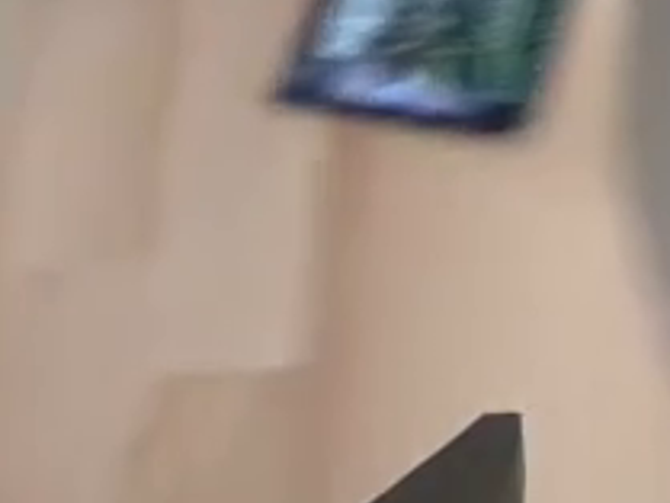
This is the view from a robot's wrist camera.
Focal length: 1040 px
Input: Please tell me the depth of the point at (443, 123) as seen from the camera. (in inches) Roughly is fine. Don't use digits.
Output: Eleven inches.
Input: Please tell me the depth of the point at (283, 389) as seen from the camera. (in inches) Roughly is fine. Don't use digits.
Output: Eleven inches.
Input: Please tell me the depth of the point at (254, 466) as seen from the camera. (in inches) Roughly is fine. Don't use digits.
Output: Eleven inches.
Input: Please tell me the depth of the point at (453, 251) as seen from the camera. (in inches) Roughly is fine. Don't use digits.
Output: Eleven inches.
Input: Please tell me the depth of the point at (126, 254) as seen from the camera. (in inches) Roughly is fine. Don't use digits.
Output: Twelve inches.
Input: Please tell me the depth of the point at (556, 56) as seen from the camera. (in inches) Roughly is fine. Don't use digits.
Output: Eleven inches.
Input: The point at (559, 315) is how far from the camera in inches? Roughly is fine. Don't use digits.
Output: Ten inches.
